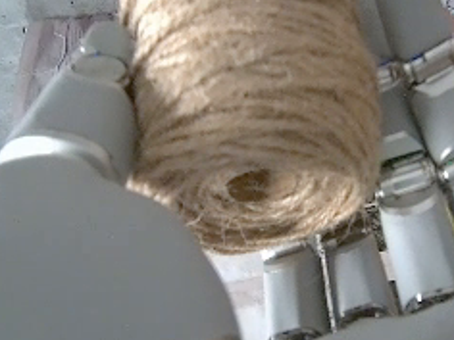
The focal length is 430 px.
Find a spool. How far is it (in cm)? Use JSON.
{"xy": [245, 54], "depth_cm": 8.3}
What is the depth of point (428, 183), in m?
0.108
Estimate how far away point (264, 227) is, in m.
0.104
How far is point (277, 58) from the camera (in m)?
0.083
